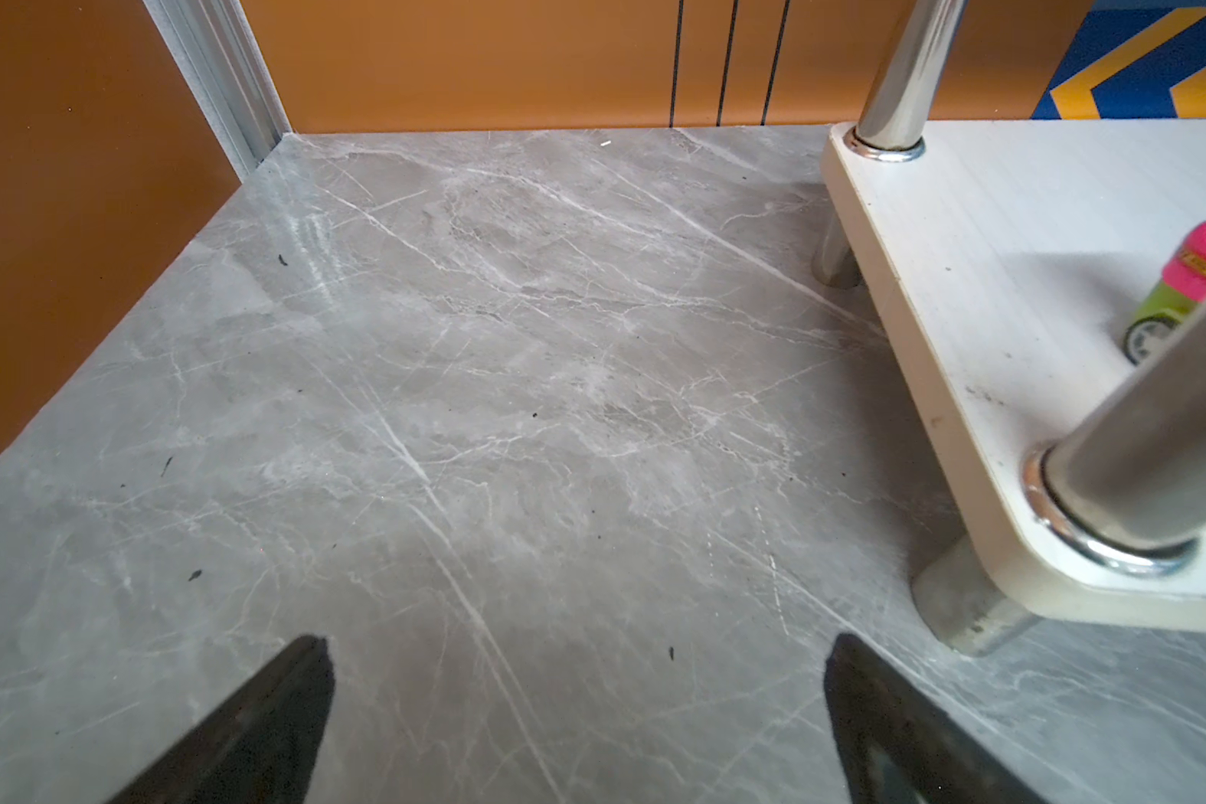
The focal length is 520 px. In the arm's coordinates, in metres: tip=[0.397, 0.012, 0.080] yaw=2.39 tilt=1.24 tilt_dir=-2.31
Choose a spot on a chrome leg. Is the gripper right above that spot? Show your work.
Chrome leg: at (965, 610)
Spot straight below the gripper: (587, 745)
Gap right in the image ≈ 0.106 m
Gap up in the image ≈ 0.024 m
Image right, in the arm's axes = (cos(yaw), sin(yaw)) = (cos(2.39), sin(2.39)) = (-0.731, 0.683)
Image up, in the arm's axes = (-sin(yaw), cos(yaw)) = (-0.683, -0.731)
Move = gap right * image right + gap up * image up = 0.106 * (-0.731, 0.683) + 0.024 * (-0.683, -0.731) = (-0.094, 0.055) m
Goal = tip + move = (0.397, 0.012) + (-0.094, 0.055) = (0.303, 0.067) m
Distance to move = sqrt((-0.094)^2 + 0.055^2) = 0.109 m
Lined up (within 0.02 m)? 0.109 >= 0.02, so no
